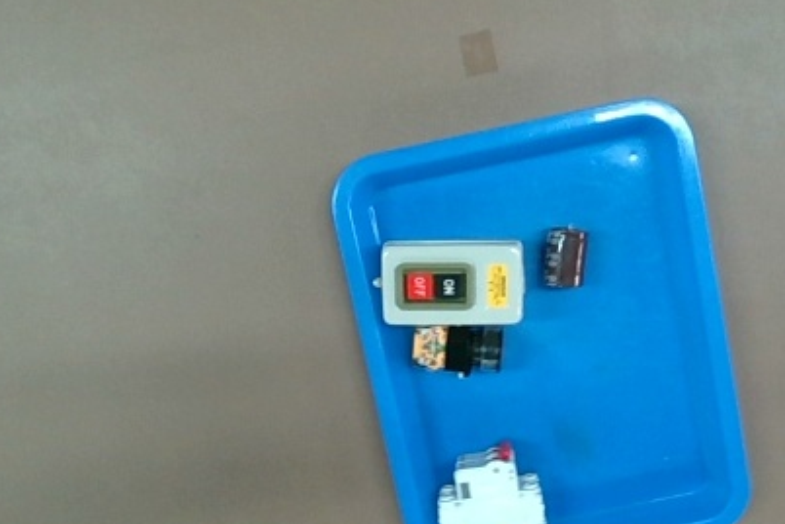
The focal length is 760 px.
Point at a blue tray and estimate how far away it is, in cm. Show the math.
Position in the image: (612, 395)
Opposite edges: (372, 380), (719, 307)
Span in pixels = √((719 - 372)² + (380 - 307)²) = 355 px
True span ≈ 25.9 cm
Depth = focal length × true span / span in pixels = 760 × 25.9 / 355 = 55.4 cm
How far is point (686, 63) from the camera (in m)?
0.550
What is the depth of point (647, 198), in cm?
56.4
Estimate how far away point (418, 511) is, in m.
0.569
